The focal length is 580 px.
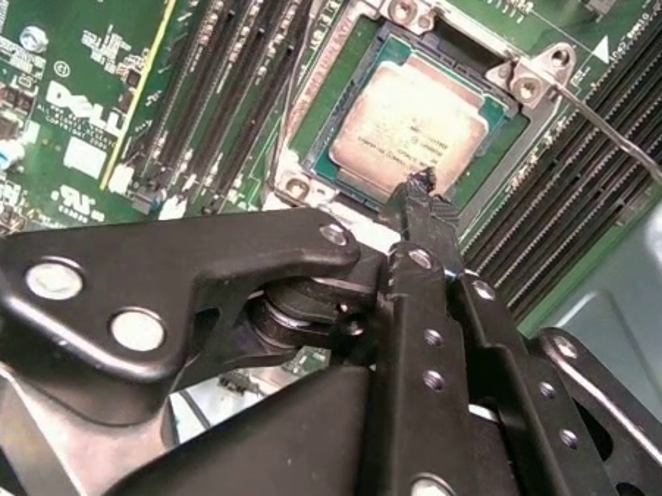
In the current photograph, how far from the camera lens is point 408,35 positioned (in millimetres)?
177

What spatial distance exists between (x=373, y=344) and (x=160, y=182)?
0.130 metres

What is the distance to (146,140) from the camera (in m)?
0.203

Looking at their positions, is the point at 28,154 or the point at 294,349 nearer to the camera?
the point at 294,349

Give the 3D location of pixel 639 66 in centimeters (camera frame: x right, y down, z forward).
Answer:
(9.6, -5.7, 17.4)

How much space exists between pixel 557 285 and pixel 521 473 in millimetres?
154

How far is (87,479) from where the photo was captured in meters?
0.063

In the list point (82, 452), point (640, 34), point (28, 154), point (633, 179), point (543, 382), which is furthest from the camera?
point (28, 154)

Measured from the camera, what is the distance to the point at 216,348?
0.103 m

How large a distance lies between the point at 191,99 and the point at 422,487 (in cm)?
16.3

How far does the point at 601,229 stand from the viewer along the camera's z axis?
0.204 m

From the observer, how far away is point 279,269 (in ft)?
0.329

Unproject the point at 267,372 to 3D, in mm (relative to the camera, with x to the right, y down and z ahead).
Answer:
(-28, 56, 264)

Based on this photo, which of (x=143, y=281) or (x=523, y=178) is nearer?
(x=143, y=281)

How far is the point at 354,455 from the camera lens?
7.2 cm

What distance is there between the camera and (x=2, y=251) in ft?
0.236

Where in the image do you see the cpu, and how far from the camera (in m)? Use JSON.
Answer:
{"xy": [413, 125], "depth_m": 0.188}
